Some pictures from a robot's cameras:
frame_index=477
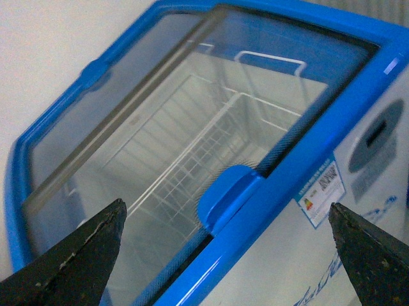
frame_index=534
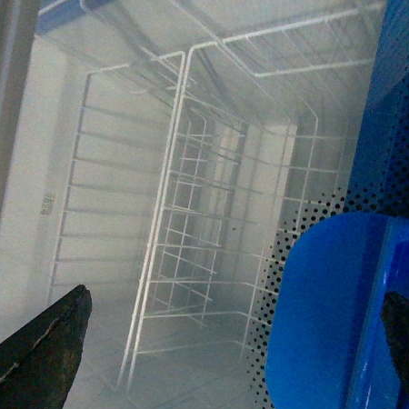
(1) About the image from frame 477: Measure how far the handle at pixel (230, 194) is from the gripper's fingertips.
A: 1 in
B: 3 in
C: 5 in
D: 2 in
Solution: C
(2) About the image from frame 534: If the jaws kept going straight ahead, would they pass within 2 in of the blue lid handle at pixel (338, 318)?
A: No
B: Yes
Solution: B
